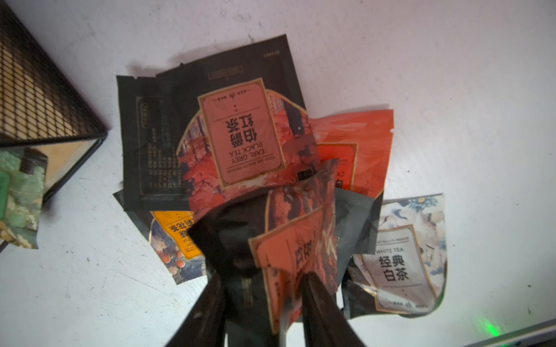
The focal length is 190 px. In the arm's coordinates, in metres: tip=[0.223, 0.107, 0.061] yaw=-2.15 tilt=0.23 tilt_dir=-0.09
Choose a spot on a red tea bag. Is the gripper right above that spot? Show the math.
Red tea bag: at (294, 249)
Where the gripper would land: (272, 284)
Offset right in the image ≈ 0.010 m
Offset up in the image ≈ 0.027 m
Image right, in the arm's axes = (cos(yaw), sin(yaw)) = (cos(-2.15), sin(-2.15)) = (-0.547, -0.837)
Image up, in the arm's axes = (-sin(yaw), cos(yaw)) = (0.837, -0.547)
Move = offset right × image right + offset up × image up = 0.010 × (-0.547, -0.837) + 0.027 × (0.837, -0.547) = (0.017, -0.023) m
Goal = tip + move = (0.223, 0.107) + (0.017, -0.023) = (0.240, 0.084) m
Distance to move = √(0.017² + (-0.023)²) = 0.029 m
Lined up (within 0.02 m)? 0.029 ≥ 0.02, so no
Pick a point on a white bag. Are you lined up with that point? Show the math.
White bag: at (397, 258)
Where the gripper would land: (272, 284)
Offset right in the image ≈ 0.085 m
Offset up in the image ≈ -0.017 m (measured in the arm's xy plane; from this camera angle, the point appears above the landing spot)
Image right, in the arm's axes = (cos(yaw), sin(yaw)) = (cos(-2.15), sin(-2.15)) = (-0.547, -0.837)
Image up, in the arm's axes = (-sin(yaw), cos(yaw)) = (0.837, -0.547)
Move = offset right × image right + offset up × image up = 0.085 × (-0.547, -0.837) + (-0.017) × (0.837, -0.547) = (-0.061, -0.062) m
Goal = tip + move = (0.223, 0.107) + (-0.061, -0.062) = (0.162, 0.045) m
Distance to move = √((-0.061)² + (-0.062)²) = 0.087 m
Lined up (within 0.02 m)? 0.087 ≥ 0.02, so no
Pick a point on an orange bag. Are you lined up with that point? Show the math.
Orange bag: at (177, 232)
Where the gripper would land: (272, 284)
Offset right in the image ≈ -0.081 m
Offset up in the image ≈ -0.008 m (measured in the arm's xy plane; from this camera angle, the point appears above the landing spot)
Image right, in the arm's axes = (cos(yaw), sin(yaw)) = (cos(-2.15), sin(-2.15)) = (-0.547, -0.837)
Image up, in the arm's axes = (-sin(yaw), cos(yaw)) = (0.837, -0.547)
Move = offset right × image right + offset up × image up = -0.081 × (-0.547, -0.837) + (-0.008) × (0.837, -0.547) = (0.038, 0.072) m
Goal = tip + move = (0.223, 0.107) + (0.038, 0.072) = (0.261, 0.179) m
Distance to move = √(0.038² + 0.072²) = 0.081 m
Lined up (within 0.02 m)? 0.081 ≥ 0.02, so no
